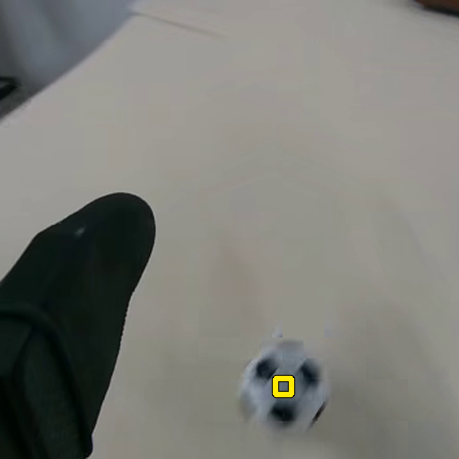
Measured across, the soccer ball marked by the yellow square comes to 0.024m.
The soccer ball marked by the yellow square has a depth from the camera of 0.143m.
